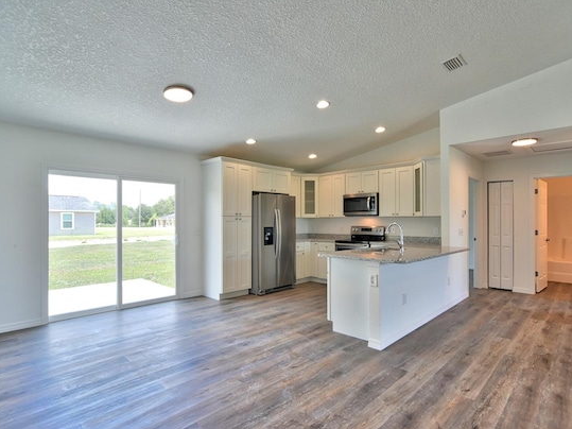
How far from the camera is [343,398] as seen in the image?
227 cm

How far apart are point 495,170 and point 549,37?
312 cm

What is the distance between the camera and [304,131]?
4965 millimetres

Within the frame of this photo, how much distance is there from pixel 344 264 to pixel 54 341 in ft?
10.8

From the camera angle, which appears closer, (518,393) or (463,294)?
(518,393)

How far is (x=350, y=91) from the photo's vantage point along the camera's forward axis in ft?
12.5

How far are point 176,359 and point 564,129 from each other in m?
5.11

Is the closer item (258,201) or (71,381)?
(71,381)

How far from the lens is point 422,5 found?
97.0 inches

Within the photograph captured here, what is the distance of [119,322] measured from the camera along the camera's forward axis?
4.18 metres

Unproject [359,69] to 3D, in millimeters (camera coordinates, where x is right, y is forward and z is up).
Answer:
(794, 3311, 1558)

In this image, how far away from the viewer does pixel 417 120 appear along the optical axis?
5.02m

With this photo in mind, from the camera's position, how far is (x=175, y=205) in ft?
17.6

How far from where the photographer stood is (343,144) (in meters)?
5.87

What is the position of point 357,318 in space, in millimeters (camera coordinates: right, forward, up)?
(803, 3439, -1160)

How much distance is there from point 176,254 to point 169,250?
0.14 metres

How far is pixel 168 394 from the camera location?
2415 mm

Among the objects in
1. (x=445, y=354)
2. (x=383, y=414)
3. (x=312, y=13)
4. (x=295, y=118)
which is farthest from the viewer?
(x=295, y=118)

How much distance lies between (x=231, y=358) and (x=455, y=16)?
3687 mm

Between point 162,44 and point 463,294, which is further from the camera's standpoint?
point 463,294

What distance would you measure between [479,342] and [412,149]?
3803mm

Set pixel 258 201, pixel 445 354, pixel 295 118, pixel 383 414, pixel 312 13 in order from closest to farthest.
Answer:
pixel 383 414
pixel 312 13
pixel 445 354
pixel 295 118
pixel 258 201

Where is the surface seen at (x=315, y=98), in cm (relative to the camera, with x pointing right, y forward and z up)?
(38, 389, 146)
